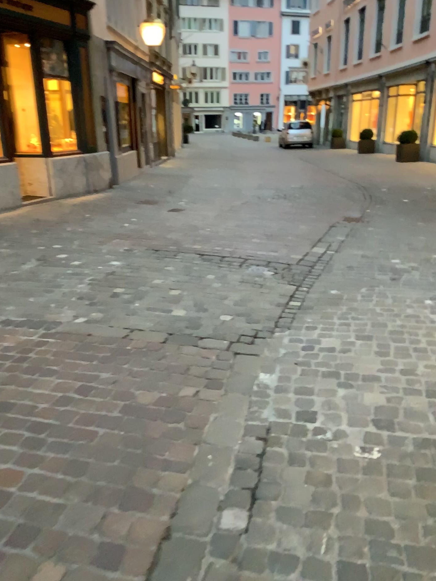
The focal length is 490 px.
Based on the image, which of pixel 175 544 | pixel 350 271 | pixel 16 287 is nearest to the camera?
pixel 175 544

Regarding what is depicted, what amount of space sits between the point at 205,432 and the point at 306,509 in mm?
601

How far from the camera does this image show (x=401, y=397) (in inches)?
95.2

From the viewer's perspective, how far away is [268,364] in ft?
9.26

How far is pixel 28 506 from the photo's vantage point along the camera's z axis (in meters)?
1.75

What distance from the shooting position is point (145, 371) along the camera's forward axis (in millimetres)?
2723

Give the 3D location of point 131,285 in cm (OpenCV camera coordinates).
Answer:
(-74, -4, 417)

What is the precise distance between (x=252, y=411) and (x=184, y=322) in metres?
1.16

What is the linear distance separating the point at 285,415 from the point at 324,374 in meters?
0.48

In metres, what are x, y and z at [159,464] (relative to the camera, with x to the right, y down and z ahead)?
(-0.24, 0.70, 1.98)

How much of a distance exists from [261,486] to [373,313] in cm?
196

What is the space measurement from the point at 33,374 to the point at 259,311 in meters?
1.65

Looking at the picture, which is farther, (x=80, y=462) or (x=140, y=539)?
(x=80, y=462)

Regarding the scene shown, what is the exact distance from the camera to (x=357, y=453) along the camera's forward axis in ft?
6.65

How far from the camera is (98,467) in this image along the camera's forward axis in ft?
6.41

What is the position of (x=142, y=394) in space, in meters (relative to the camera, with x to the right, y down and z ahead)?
(-0.38, 0.53, 2.49)

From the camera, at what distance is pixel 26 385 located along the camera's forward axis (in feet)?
8.36

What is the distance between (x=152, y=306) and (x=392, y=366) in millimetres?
1770

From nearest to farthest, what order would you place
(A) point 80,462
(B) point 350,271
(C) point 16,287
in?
1. (A) point 80,462
2. (C) point 16,287
3. (B) point 350,271

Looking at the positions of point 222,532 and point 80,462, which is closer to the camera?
point 222,532

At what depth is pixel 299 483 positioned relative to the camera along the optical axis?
73.7 inches

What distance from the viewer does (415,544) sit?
1591mm
